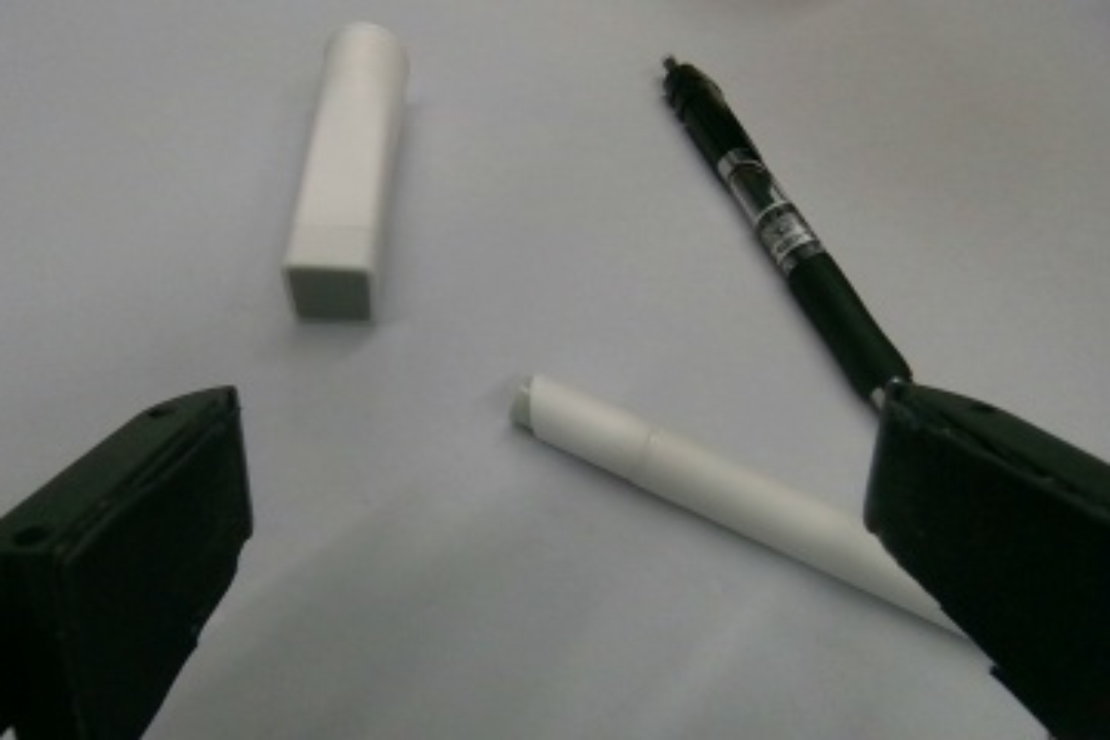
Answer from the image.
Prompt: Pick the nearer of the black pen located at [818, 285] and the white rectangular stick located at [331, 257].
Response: white rectangular stick

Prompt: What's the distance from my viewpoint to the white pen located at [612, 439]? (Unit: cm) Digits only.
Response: 13.5

